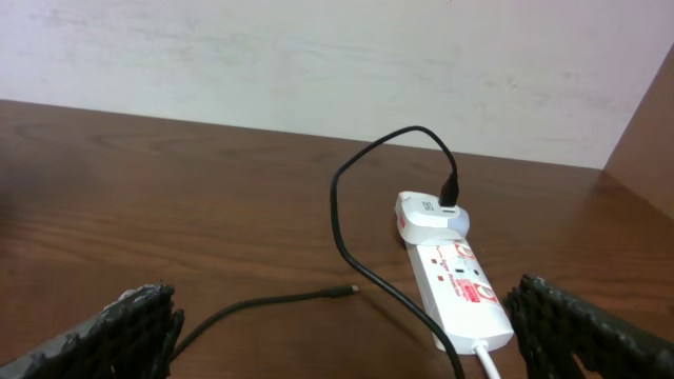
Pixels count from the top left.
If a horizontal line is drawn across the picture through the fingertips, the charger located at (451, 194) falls above it.
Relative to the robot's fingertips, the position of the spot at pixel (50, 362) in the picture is lower.
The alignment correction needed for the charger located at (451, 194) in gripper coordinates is 12cm to the right and 8cm down.
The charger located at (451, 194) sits 29cm from the gripper's fingertips.
